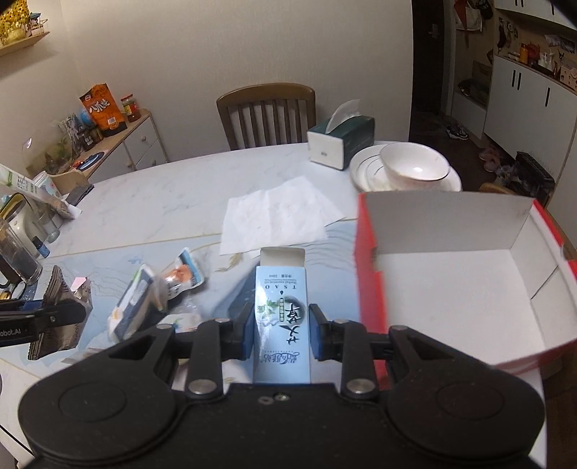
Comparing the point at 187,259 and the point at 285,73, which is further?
the point at 285,73

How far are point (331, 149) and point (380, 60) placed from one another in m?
0.871

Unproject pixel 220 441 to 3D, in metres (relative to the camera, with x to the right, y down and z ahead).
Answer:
(-0.012, 0.037, 0.041)

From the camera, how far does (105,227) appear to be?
52.4 centimetres

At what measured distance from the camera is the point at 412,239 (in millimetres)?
343

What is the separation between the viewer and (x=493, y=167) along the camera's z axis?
1669mm

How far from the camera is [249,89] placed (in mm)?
1047

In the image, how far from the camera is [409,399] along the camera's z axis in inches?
1.90

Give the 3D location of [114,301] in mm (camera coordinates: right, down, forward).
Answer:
(-277, 91, 376)

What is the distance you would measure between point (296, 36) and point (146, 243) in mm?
1048

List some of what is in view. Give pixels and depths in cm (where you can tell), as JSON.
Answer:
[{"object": "table", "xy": [173, 195], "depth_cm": 56.1}, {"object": "paper sheet", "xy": [278, 217], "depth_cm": 45.1}, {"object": "open red box", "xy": [364, 260]}]

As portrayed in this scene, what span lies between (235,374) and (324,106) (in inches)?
47.95

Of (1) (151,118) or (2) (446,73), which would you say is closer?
(1) (151,118)

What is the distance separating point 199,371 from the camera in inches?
2.43

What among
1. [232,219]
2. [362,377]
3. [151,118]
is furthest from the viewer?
[151,118]

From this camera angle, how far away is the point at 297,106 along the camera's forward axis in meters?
1.083

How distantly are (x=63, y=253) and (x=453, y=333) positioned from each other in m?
0.775

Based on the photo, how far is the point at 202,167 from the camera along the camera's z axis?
625 millimetres
